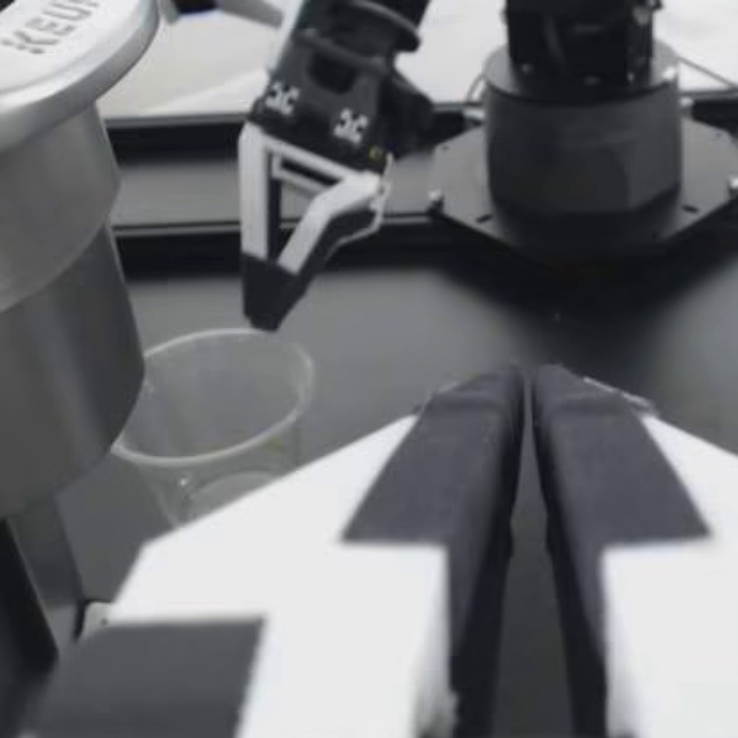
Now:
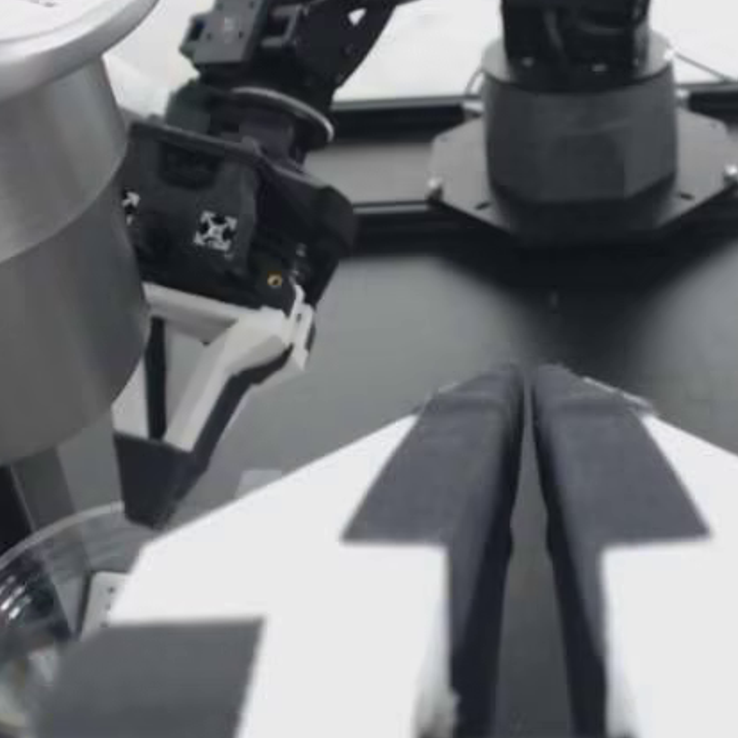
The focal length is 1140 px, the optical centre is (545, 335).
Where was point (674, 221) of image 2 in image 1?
[678, 235]
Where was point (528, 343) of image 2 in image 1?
[530, 360]
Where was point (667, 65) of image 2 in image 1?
[670, 77]
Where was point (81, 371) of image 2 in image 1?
[73, 420]
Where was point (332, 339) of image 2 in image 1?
[332, 355]
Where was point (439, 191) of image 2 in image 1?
[439, 203]
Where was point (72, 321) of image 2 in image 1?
[64, 370]
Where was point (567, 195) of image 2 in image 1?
[570, 207]
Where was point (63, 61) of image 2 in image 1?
[52, 112]
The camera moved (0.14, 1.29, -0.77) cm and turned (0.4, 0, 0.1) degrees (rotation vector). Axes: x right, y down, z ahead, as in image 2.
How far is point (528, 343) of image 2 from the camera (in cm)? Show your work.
Match in image 1: (530, 360)
Lens distortion: small
Corrected for the turn = (530, 360) rotated by (-0.4, 0, -0.1) degrees = (530, 368)
Disparity in y = 368 - 343 = 25 px
Pixels from centre = 368 - 335 = 33 px
Depth = (focal length * move down - pixels from centre * move ahead) / disparity = (1140 * 1.29 - 33 * (-0.77)) / 25 = (1470.6 - (-25.41)) / 25 = 1496.01 / 25 = 59.8 cm
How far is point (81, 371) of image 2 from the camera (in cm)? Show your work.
Match in image 1: (73, 420)
Lens distortion: small
Corrected for the turn = (73, 420) rotated by (-0.4, 0, -0.1) degrees = (73, 429)
Disparity in y = 429 - 371 = 58 px
Pixels from centre = 429 - 335 = 94 px
Depth = (focal length * move down - pixels from centre * move ahead) / disparity = (1140 * 1.29 - 94 * (-0.77)) / 58 = (1470.6 - (-72.38)) / 58 = 1542.98 / 58 = 26.6 cm
